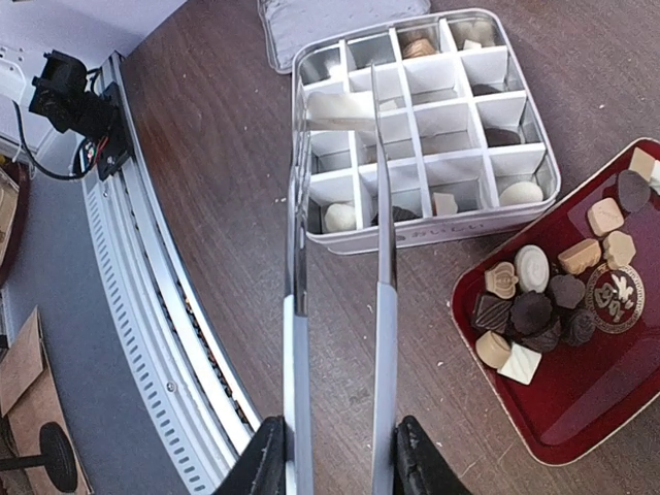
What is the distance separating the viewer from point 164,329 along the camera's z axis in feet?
1.08

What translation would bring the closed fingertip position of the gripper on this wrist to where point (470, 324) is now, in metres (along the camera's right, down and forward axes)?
(0.095, 0.002, 0.140)

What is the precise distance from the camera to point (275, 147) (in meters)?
0.33

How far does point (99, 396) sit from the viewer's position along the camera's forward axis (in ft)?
1.11

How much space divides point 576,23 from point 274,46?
34.3cm

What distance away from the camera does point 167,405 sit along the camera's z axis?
305 mm

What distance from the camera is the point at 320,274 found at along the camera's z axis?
0.29m

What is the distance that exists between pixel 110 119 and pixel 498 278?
0.53 metres

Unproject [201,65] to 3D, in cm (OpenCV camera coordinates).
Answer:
(-17.9, -24.1, 40.5)

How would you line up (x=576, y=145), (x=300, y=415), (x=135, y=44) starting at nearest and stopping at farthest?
(x=300, y=415) < (x=576, y=145) < (x=135, y=44)

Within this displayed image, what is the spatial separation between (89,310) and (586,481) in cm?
55.9

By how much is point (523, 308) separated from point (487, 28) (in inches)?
9.06

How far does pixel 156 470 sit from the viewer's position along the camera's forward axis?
294 millimetres

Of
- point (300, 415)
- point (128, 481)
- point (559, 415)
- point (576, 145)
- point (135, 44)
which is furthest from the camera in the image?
point (135, 44)

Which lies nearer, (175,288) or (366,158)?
(366,158)

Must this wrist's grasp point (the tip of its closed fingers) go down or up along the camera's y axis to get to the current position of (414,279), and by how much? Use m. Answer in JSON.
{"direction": "up", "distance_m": 0.028}

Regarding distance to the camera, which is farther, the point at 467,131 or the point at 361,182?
the point at 467,131

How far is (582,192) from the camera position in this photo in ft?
0.72

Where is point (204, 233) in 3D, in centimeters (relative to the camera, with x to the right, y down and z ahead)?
(-13.1, -1.1, 33.6)

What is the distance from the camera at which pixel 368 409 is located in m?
0.25

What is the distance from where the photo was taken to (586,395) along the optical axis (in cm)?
19.7

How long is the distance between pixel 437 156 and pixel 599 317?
0.565ft

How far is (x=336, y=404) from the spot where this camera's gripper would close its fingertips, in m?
0.18

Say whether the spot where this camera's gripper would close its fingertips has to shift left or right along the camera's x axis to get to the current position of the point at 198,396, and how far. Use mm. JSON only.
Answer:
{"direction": "left", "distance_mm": 133}

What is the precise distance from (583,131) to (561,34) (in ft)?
0.39

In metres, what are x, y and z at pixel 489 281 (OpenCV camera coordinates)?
(0.107, 0.025, 0.226)

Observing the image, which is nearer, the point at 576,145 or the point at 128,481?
the point at 576,145
